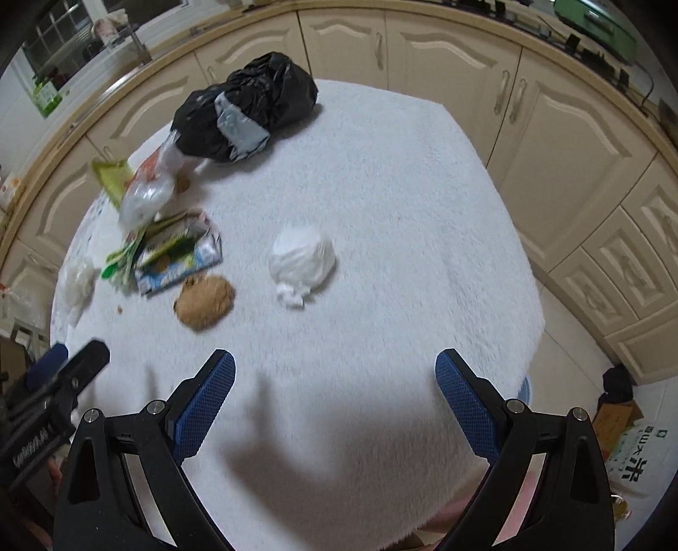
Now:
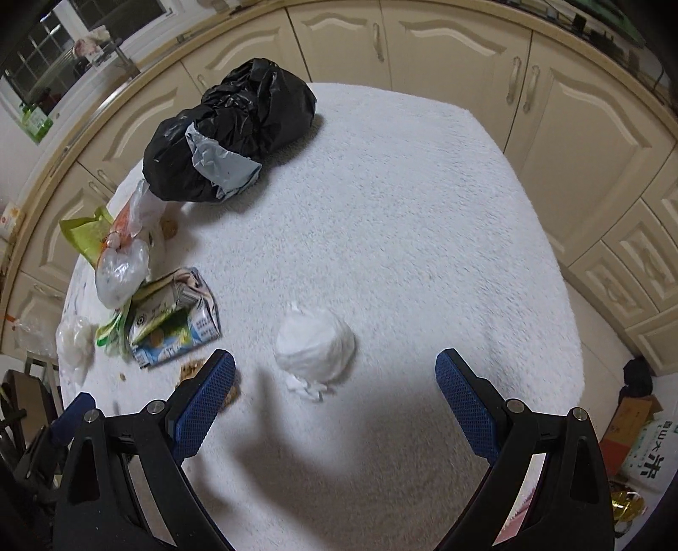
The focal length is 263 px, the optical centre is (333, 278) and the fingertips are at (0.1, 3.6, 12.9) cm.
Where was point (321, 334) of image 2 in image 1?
[309, 239]
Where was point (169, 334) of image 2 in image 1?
[175, 260]
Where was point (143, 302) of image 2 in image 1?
[154, 235]
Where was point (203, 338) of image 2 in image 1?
[206, 262]
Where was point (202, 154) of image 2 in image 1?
[226, 117]
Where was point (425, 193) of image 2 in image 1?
[399, 161]
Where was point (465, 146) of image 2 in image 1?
[436, 129]
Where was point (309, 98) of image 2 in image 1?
[313, 88]
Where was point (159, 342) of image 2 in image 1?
[165, 267]
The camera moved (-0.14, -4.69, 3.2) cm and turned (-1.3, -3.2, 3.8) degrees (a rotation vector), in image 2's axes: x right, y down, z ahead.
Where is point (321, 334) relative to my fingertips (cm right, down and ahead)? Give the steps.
In image 1: (309, 239)
Lens distortion: small
Without the rotation = (309, 239) rotated by (1.3, 3.2, -3.8) degrees = (321, 234)
Parallax in y = 234 - 334 = -100 px
Pixels from centre = 234 - 278 = -44 px
Depth = (focal length * move down - pixels from centre * move ahead) / parallax = (263 * (-4.69) - (-44) * 3.2) / (-100) = (-1233.47 - (-140.8)) / (-100) = -1092.67 / (-100) = 10.9 cm
Right of the camera = (x - centre x) * depth / focal length = (321 - 333) * 10.9 / 263 = -0.5 cm
Down from the camera = (y - centre y) * depth / focal length = (334 - 278) * 10.9 / 263 = 2.3 cm
Offset = (right, down, depth) - fingertips = (-0.5, 2.3, 10.9) - (0.1, 3.6, 12.9) = (-0.6, -1.3, -2.0) cm
Would the fingertips close on that exact spot? maybe
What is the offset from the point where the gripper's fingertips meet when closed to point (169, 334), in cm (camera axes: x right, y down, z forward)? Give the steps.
In image 1: (175, 260)
Lens distortion: too large to triangulate
Depth by eye: about 14.8 cm
Right of the camera: about -10.9 cm
Down from the camera: about 3.7 cm
Offset = (right, down, depth) - fingertips = (-10.9, 3.7, 14.8) - (0.1, 3.6, 12.9) = (-11.0, 0.1, 1.9) cm
Would the fingertips close on that exact spot? no
